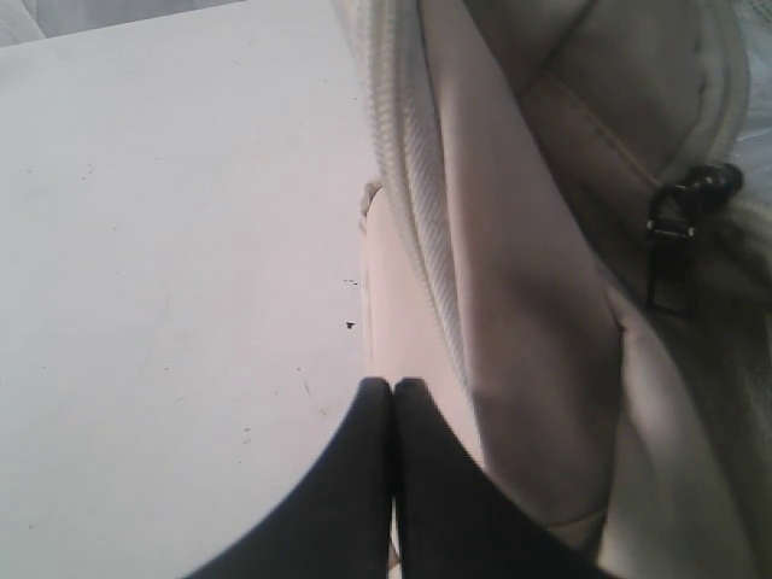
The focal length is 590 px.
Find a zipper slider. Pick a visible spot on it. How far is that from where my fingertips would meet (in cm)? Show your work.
Where the fingertips would meet: pixel (393, 421), depth ~ 12.0 cm
Zipper slider: pixel (706, 189), depth ~ 11.8 cm
Ahead = object depth - fingertip depth = 11.8 - 12.0 = -0.2 cm
Right of the fingertips ~ 6.2 cm
Down from the fingertips ~ -4.6 cm
Total distance = sqrt(ahead**2 + right**2 + down**2) = sqrt((-0.2)**2 + 6.2**2 + (-4.6)**2) = 7.7 cm
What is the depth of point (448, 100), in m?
0.10
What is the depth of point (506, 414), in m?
0.12
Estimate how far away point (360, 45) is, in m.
0.10
